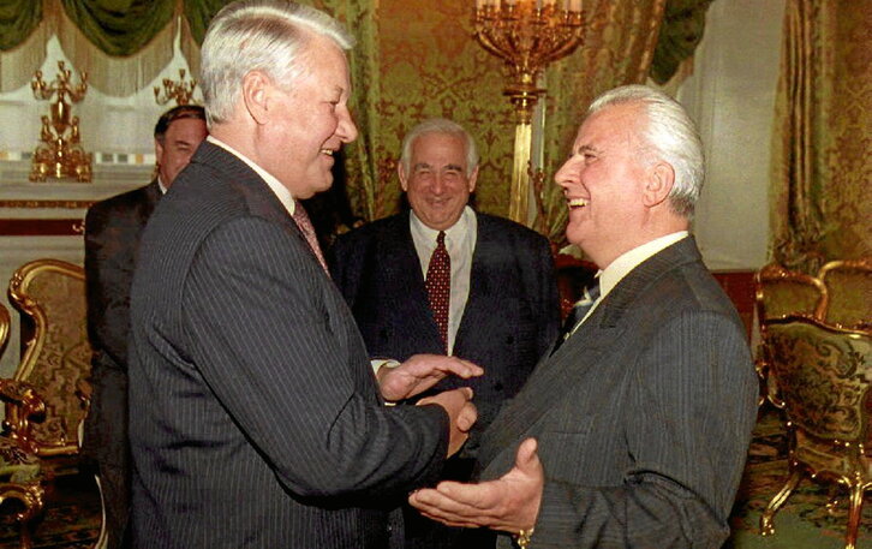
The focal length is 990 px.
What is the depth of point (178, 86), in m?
5.414
